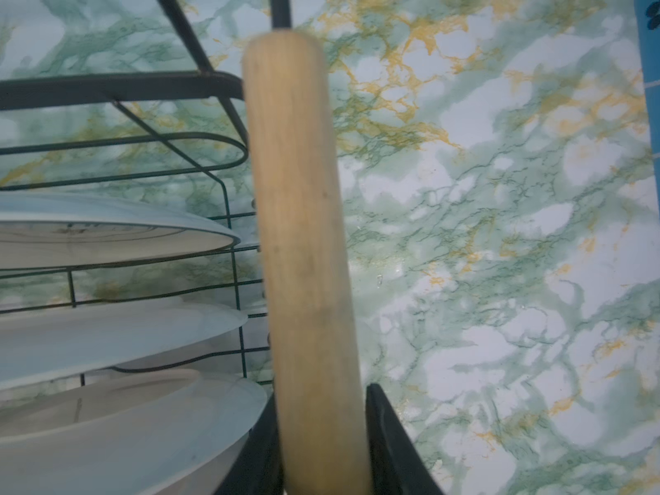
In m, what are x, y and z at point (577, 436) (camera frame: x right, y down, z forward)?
(0.232, 0.166, 0.272)

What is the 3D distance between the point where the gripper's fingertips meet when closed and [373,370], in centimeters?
17.4

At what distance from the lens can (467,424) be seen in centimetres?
26.3

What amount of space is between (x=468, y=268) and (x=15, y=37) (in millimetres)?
447

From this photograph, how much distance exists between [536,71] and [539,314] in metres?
0.22

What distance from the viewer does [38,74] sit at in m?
0.23

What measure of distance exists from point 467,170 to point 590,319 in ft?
0.58

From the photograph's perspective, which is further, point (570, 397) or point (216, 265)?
point (570, 397)

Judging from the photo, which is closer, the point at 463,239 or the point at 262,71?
the point at 262,71

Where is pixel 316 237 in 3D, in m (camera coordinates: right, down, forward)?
(-0.003, -0.002, 0.060)

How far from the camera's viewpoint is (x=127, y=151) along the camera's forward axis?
0.774ft

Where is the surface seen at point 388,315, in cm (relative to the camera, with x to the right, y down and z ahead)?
(5.3, 5.8, 25.6)

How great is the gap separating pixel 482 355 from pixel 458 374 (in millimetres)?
28

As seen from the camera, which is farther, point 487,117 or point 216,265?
point 487,117

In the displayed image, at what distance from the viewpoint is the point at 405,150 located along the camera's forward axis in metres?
0.26

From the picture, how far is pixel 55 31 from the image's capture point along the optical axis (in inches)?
9.10

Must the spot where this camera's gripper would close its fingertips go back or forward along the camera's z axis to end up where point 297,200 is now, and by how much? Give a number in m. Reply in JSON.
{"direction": "back", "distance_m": 0.036}

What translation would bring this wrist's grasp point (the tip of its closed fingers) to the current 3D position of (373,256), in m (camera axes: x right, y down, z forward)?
(0.043, -0.042, 0.159)

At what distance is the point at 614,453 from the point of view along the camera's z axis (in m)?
0.28

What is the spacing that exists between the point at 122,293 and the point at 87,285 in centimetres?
3.1

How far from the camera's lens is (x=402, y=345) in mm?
257

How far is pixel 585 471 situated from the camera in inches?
10.74

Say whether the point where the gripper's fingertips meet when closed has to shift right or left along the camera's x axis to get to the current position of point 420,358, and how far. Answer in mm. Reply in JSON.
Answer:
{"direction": "right", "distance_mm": 86}

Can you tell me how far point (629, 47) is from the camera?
0.910 ft

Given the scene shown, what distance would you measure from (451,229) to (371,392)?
0.22 metres
